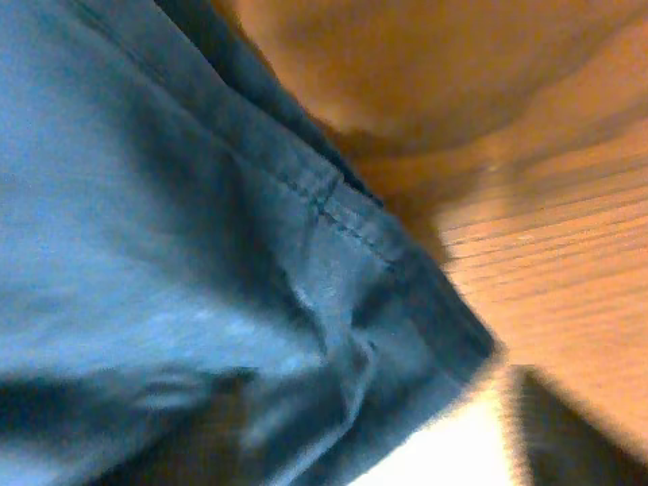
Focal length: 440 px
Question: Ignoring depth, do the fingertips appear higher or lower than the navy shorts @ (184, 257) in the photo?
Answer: Lower

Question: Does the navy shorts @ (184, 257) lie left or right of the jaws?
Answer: Left!

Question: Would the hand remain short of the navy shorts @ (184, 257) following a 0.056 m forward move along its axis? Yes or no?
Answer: no

